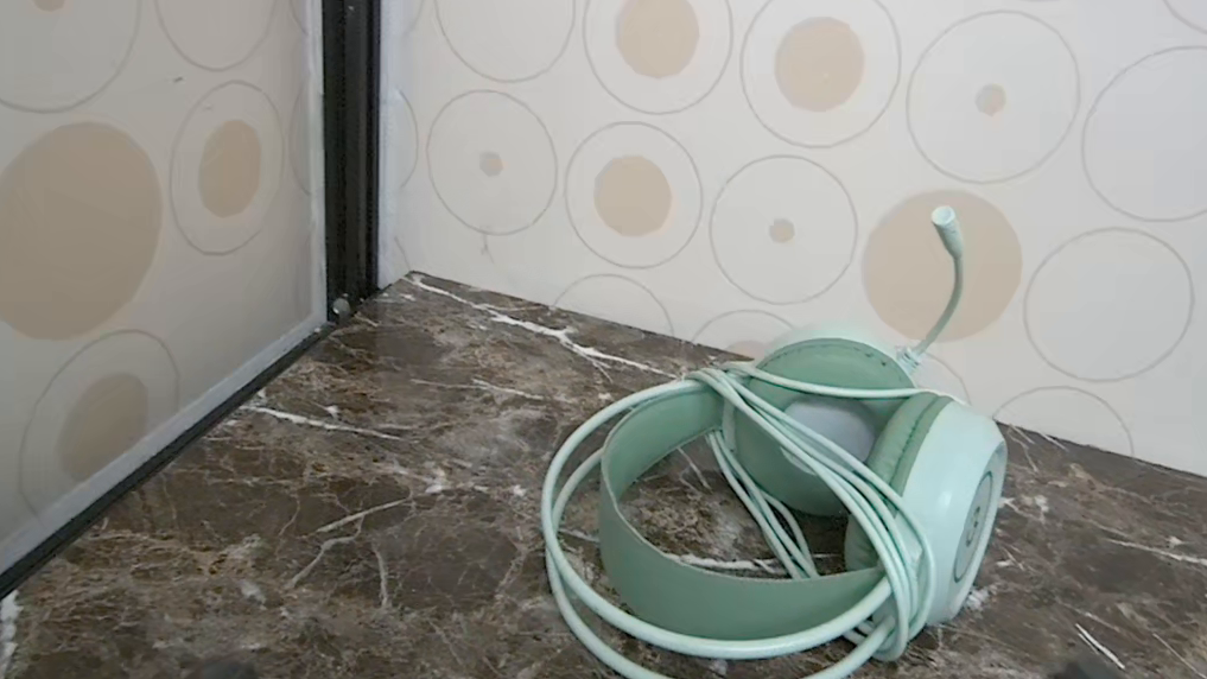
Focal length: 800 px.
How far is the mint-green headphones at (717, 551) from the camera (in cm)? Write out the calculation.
Real size ≈ 20.4 cm
Edges: (577, 636), (964, 404)
Size in the image = √((964 − 577)² + (636 − 404)²) = 451 px
Depth = focal length × real size ÷ size in the image = 800 × 20.4 ÷ 451 = 36.2 cm
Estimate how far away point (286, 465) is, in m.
0.418
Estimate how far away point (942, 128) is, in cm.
52.8
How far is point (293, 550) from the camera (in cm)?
37.2
